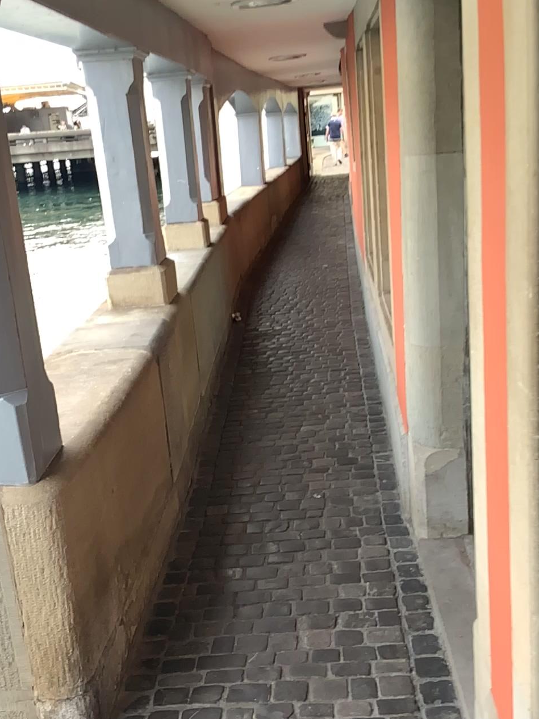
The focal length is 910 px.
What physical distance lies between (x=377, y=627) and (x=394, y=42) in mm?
1854

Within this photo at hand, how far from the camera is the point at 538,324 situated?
128 centimetres

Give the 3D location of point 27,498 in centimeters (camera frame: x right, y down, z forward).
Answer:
(-59, 34, 220)

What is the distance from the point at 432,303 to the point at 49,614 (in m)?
1.57

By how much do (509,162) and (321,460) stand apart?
290 cm

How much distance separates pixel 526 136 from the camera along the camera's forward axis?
126 centimetres

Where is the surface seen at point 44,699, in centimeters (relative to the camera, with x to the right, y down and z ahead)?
(-60, 90, 236)

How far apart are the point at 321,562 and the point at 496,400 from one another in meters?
1.69

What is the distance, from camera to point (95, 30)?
3.12 m

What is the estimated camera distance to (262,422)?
187 inches

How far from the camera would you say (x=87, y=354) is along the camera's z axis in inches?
130

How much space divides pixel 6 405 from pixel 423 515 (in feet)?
5.30

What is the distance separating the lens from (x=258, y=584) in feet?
10.2

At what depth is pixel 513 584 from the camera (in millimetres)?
1634

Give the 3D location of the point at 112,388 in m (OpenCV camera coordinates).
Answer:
(-0.50, 0.09, 2.89)

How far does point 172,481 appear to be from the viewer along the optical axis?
3.69 metres

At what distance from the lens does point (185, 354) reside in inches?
166
